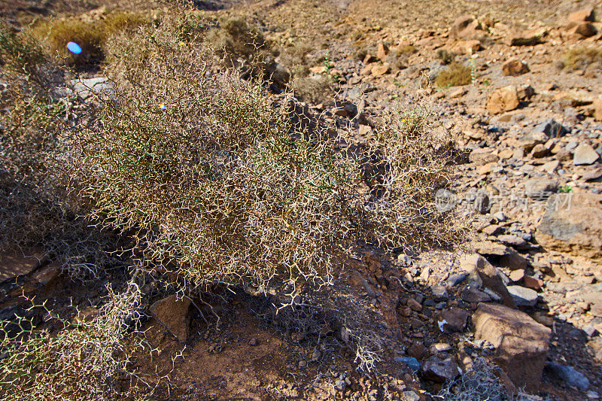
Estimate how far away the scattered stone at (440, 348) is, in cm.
306.8
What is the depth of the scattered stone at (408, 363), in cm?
274.6
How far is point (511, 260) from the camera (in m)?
4.46
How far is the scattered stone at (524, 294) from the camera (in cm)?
402.7
